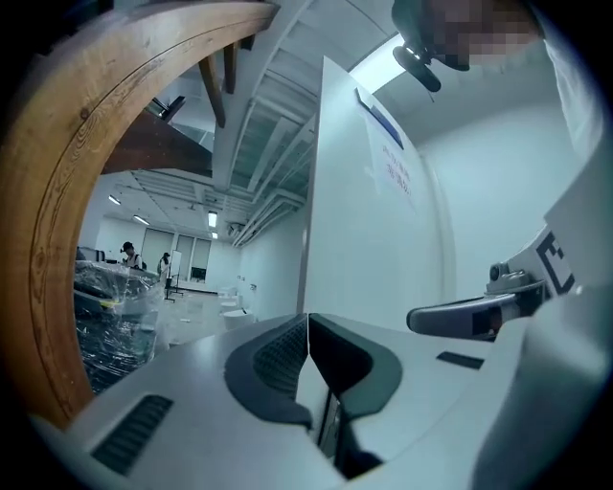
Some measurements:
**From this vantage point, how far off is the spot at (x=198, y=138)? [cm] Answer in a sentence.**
The range from the camera to the spot at (x=198, y=138) is 142 cm.

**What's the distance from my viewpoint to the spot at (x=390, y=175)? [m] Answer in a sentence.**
The z-distance from the camera to the spot at (x=390, y=175) is 0.33 m.

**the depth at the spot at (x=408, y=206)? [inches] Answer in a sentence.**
The z-distance from the camera to the spot at (x=408, y=206) is 15 in.

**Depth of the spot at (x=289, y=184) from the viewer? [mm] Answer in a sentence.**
The spot at (x=289, y=184) has a depth from the camera of 1937 mm.

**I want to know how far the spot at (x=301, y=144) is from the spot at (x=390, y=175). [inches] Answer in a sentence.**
The spot at (x=301, y=144) and the spot at (x=390, y=175) sit about 52 in from each other.

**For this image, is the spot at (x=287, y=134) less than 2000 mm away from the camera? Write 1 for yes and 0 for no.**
1

